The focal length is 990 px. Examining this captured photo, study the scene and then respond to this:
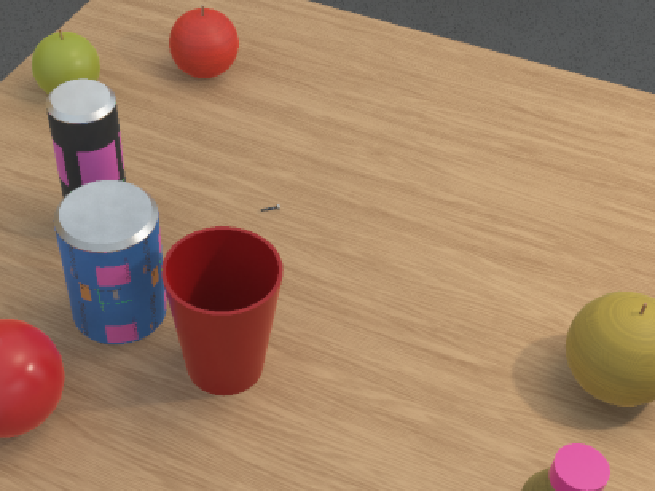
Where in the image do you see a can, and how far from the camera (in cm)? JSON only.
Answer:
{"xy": [85, 134], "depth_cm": 74.6}

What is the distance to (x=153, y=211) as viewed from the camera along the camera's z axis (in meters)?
0.706

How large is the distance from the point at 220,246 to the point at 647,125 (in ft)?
1.599

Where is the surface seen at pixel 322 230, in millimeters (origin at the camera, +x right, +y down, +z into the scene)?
(-5, -13, 858)

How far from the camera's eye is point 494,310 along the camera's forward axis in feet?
2.642

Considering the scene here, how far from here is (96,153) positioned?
2.498 ft

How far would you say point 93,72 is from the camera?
3.090 ft

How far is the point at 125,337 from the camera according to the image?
746mm

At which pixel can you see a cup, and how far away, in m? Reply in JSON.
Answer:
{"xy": [223, 284], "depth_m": 0.733}

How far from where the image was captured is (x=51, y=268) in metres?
0.808

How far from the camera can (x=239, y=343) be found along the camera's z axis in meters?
0.677

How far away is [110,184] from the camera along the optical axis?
2.367ft

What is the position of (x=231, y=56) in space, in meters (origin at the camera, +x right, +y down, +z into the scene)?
(-0.094, -0.184, 0.978)
